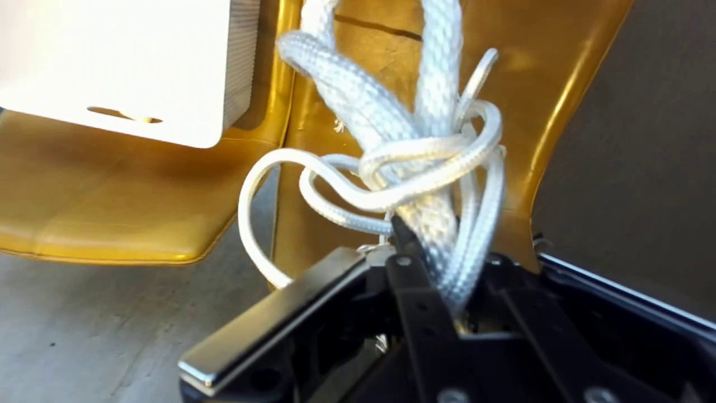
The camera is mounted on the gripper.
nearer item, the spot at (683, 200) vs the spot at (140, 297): the spot at (140, 297)
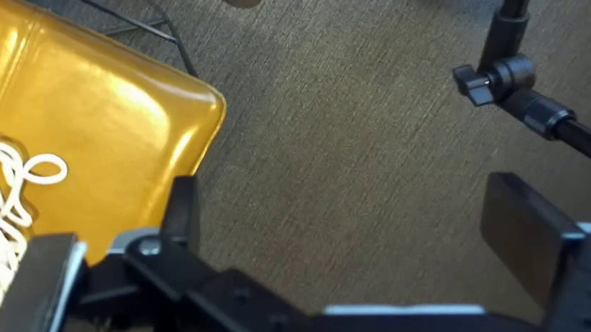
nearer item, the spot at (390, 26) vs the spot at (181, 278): the spot at (181, 278)
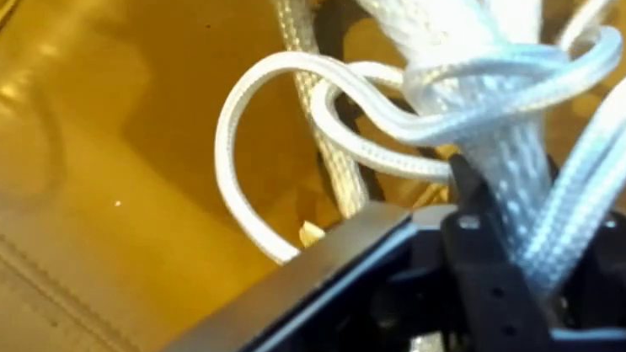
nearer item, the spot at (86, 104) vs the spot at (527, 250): the spot at (527, 250)
